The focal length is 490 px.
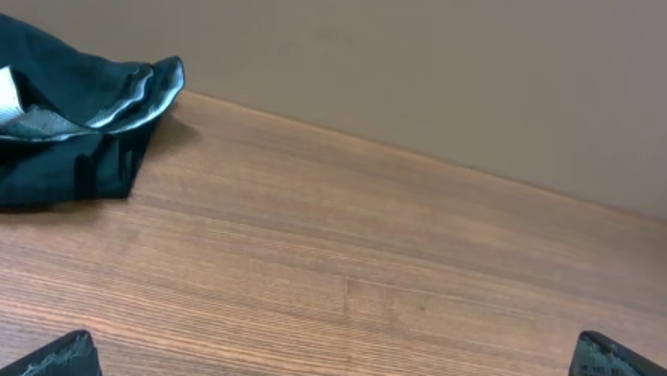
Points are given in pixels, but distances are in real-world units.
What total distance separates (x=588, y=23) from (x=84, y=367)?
619 millimetres

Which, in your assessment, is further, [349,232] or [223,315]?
[349,232]

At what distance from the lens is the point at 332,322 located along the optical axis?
0.345 metres

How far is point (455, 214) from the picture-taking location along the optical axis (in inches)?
21.26

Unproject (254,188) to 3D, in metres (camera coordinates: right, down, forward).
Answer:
(-0.074, 0.001, 0.461)

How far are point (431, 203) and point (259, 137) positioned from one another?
208 mm

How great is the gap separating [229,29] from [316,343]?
0.386 meters

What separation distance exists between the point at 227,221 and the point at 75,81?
7.90 inches

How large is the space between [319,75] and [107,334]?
395 mm

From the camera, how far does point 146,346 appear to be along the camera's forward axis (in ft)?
0.934

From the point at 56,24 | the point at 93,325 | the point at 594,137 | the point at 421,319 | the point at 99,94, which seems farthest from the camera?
the point at 594,137

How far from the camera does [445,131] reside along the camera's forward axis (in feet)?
2.077

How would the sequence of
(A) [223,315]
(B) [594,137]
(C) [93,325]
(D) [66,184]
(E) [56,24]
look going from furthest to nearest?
1. (B) [594,137]
2. (E) [56,24]
3. (D) [66,184]
4. (A) [223,315]
5. (C) [93,325]

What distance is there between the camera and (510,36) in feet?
1.853

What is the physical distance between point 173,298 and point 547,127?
0.515 m

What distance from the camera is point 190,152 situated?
0.480m

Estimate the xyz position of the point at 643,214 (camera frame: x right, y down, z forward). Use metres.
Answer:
(0.458, 0.039, 0.709)

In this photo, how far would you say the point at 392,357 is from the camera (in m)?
0.334

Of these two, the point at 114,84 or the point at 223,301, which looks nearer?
the point at 223,301

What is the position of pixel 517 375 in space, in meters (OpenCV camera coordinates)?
(0.135, 0.137, 0.356)

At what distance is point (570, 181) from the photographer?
67.5 cm

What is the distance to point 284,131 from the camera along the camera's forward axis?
23.01 inches

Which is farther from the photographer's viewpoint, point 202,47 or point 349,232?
point 202,47
